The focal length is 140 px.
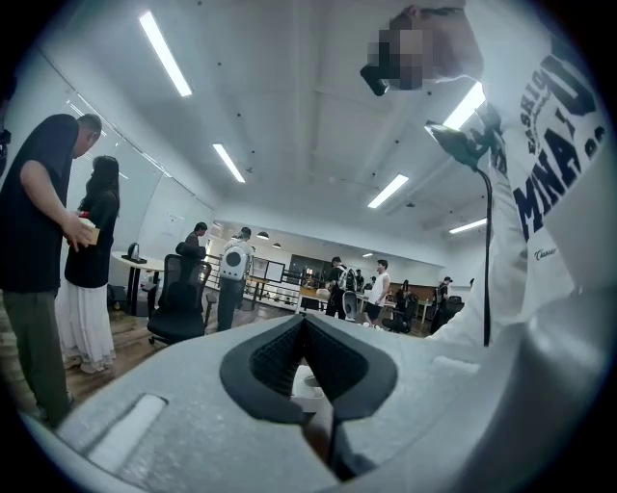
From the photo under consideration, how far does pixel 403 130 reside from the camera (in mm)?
1855

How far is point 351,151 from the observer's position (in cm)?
274.2

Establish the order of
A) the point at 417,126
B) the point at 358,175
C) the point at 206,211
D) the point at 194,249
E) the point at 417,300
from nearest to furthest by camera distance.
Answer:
the point at 194,249 → the point at 417,126 → the point at 417,300 → the point at 358,175 → the point at 206,211

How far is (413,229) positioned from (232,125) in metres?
5.805

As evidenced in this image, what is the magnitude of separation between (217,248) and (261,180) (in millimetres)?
3638

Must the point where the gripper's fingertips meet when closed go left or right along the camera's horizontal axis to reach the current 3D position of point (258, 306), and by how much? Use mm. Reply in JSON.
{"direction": "left", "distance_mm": 1268}

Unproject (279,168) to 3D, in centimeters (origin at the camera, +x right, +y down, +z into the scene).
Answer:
(-77.3, -213.0, 377.6)

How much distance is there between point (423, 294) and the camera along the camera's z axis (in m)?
4.580

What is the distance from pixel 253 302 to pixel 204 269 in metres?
2.172

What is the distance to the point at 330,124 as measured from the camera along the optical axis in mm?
2246

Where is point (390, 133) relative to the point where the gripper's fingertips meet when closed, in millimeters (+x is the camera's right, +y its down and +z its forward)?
(1490, -2045, 1896)

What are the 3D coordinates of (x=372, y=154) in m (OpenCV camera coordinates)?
(1.362, -1.873, 2.584)

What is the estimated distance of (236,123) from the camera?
89.43 inches

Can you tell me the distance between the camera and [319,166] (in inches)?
133.99

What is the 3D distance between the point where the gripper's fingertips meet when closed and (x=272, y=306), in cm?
421.5

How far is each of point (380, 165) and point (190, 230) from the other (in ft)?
16.130

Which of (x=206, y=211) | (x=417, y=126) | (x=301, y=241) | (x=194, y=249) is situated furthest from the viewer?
(x=301, y=241)

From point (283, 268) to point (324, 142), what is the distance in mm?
2908

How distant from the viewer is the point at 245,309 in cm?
307.3

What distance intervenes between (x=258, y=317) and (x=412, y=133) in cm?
460.8

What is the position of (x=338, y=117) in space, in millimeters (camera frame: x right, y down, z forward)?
(569, -2254, 2069)

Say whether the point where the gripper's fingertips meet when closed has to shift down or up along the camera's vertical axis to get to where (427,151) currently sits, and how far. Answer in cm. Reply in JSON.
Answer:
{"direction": "up", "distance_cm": 182.4}

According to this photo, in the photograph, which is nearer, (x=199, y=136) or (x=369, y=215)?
(x=199, y=136)

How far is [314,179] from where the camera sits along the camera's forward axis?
3.930 meters

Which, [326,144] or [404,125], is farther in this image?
[326,144]

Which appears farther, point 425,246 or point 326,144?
point 425,246

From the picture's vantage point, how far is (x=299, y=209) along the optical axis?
432.7 cm
